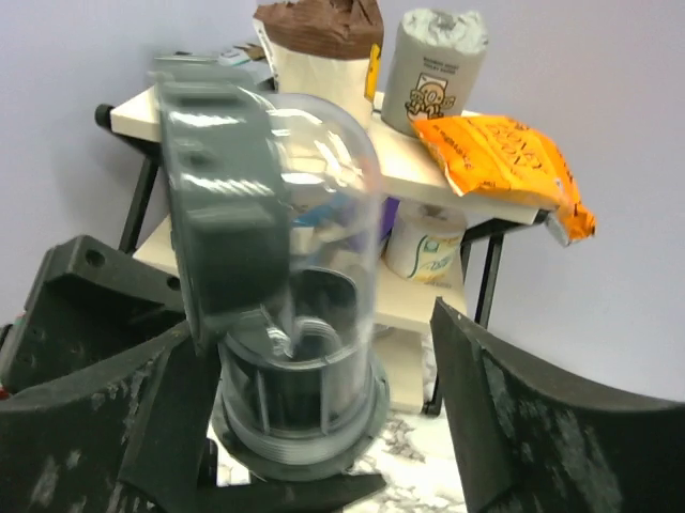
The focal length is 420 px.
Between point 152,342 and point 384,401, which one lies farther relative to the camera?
point 384,401

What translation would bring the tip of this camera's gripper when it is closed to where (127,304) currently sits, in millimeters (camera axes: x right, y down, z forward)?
(-80, -2, 17)

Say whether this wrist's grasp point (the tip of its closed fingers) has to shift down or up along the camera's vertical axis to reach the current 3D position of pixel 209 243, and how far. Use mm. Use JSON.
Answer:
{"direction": "up", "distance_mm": 23}

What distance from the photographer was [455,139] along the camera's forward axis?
449mm

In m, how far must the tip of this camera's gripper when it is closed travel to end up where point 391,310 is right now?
0.431

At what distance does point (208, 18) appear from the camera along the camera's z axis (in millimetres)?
635

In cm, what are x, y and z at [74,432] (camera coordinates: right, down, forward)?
(-4.3, 2.8, 6.6)

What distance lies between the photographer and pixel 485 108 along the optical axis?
2.188 feet

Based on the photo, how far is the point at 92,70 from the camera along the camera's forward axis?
1.679 ft

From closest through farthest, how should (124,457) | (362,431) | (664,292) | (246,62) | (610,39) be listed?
(124,457) < (362,431) < (246,62) < (610,39) < (664,292)

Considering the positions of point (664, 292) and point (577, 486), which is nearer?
point (577, 486)

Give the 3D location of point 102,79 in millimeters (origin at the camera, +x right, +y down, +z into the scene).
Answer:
(-309, -228, 528)

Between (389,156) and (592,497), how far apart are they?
0.439 meters

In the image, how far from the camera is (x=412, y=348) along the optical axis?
0.783m

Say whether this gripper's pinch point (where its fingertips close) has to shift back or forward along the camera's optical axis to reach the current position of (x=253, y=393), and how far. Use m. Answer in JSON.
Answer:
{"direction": "back", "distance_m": 0.023}

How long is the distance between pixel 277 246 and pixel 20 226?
58.5cm

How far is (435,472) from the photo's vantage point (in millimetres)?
651

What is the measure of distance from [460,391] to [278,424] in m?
0.059

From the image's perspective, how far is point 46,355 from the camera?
143 millimetres

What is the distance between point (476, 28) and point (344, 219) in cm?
46.9

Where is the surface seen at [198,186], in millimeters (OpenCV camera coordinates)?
(-27, -13, 77)

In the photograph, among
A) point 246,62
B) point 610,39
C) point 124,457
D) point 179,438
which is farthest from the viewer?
point 610,39

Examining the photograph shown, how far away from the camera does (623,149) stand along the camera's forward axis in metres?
0.604

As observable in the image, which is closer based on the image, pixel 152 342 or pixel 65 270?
pixel 152 342

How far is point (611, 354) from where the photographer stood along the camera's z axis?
791mm

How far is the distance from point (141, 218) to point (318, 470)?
0.542 m

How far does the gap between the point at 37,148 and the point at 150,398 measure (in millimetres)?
542
